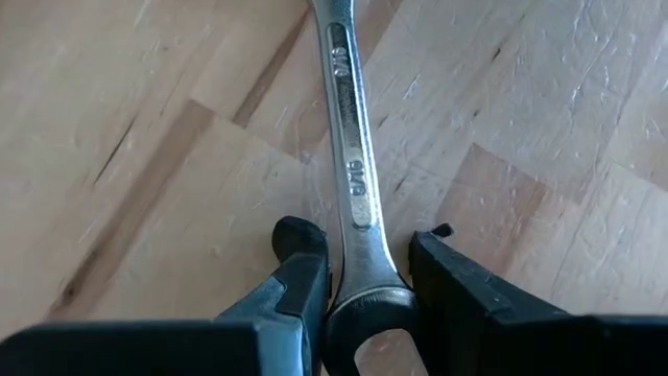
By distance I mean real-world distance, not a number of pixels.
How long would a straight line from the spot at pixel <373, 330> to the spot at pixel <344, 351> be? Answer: around 0.8 cm
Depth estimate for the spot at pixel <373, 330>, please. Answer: around 8.0 cm
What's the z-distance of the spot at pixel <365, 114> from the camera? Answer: around 9.0 cm
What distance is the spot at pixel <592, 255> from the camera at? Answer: around 8.5 cm
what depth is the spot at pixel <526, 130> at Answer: around 8.6 cm
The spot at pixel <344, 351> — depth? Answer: around 7.9 cm
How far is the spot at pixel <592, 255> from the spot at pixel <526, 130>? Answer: around 3.6 cm
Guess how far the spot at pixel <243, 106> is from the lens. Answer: around 8.6 cm
